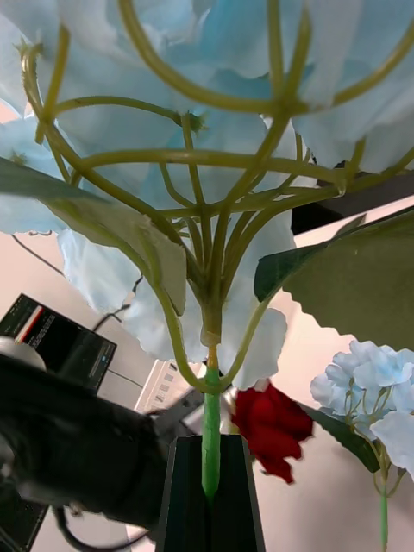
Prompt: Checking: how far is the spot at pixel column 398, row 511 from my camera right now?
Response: 29.5 cm

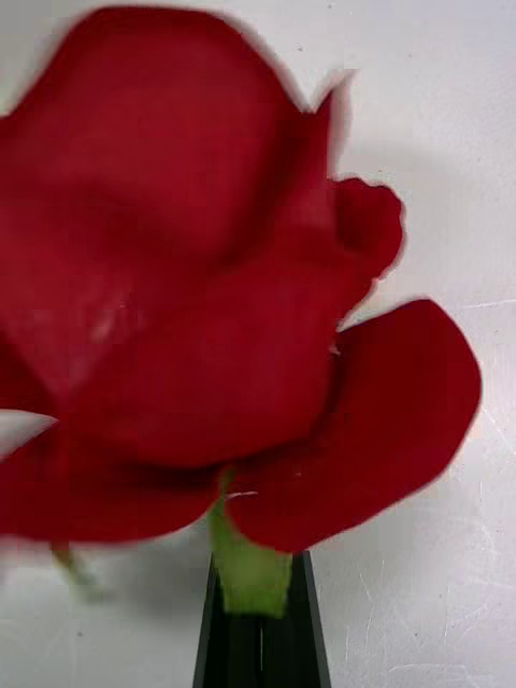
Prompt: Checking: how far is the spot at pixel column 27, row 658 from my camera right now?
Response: 9.8 cm

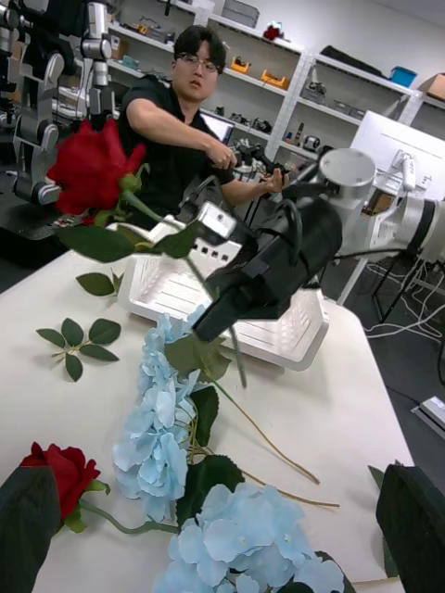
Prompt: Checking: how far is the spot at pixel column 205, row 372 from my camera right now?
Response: 43.7 cm

